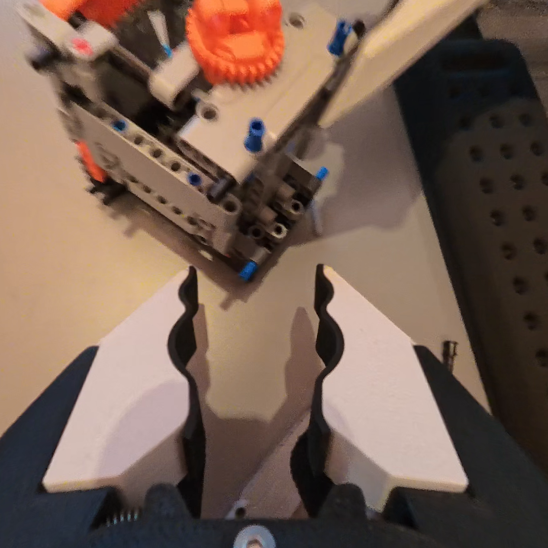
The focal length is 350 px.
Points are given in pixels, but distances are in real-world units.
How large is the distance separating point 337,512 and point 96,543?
0.120ft

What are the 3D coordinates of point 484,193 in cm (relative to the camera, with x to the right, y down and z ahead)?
(12.8, -4.7, 22.6)

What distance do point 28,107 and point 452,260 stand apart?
26.3cm

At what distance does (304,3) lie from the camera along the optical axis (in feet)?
0.86

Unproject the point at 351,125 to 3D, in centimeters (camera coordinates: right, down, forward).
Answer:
(5.1, -9.5, 24.4)

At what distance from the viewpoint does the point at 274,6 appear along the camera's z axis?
10.8 centimetres

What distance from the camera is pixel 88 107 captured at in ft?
0.40

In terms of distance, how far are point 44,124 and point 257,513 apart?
234mm

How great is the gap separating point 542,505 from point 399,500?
23 mm

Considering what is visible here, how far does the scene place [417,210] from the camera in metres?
0.24

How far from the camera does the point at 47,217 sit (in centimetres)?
18.3

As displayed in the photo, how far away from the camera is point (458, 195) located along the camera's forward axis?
0.23 metres

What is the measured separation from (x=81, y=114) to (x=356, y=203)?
6.20 inches

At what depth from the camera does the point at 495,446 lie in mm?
66

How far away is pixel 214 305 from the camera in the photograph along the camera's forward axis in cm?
19.0

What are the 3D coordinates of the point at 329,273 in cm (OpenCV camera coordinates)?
(2.0, 0.1, 12.6)

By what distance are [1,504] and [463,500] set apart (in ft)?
0.25

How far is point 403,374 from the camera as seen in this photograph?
0.08 m
